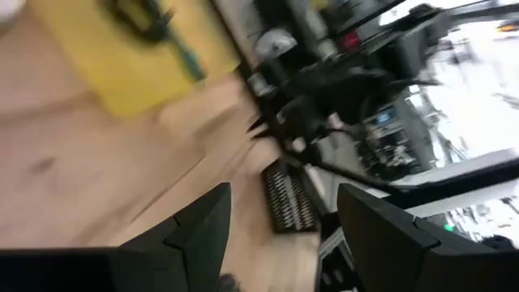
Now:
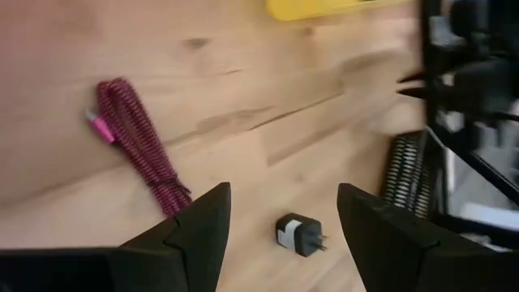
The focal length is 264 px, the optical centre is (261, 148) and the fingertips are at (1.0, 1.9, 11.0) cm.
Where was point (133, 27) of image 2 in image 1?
out of view
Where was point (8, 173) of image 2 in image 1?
out of view
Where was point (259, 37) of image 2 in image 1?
[112, 136]
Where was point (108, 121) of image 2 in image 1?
out of view
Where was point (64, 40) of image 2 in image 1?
out of view
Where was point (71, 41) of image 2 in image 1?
out of view
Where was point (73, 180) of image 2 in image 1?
out of view
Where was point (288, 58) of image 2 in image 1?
[146, 145]
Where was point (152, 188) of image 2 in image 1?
out of view
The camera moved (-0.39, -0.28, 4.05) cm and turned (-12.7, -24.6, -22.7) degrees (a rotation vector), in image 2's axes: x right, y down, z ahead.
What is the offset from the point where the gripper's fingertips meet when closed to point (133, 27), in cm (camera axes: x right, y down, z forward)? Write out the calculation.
Same point in image 1: out of view, so can't triangulate
Depth by eye ≈ 18.1 cm
Right of the camera ≈ -8.9 cm
Down from the camera ≈ -8.4 cm
Offset = (right, down, depth) − fingertips = (-8.9, -8.4, 18.1) − (1.0, 1.9, 11.0) = (-9.9, -10.3, 7.1) cm
Would closing now pinch that exact spot? no
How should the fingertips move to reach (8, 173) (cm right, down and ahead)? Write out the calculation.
Same point in image 1: out of view, so can't triangulate
Depth by eye ≈ 14.6 cm
Right of the camera ≈ -14.2 cm
Down from the camera ≈ 1.4 cm
Offset = (right, down, depth) − fingertips = (-14.2, 1.4, 14.6) − (1.0, 1.9, 11.0) = (-15.2, -0.5, 3.6) cm
Would closing now pinch that exact spot? no
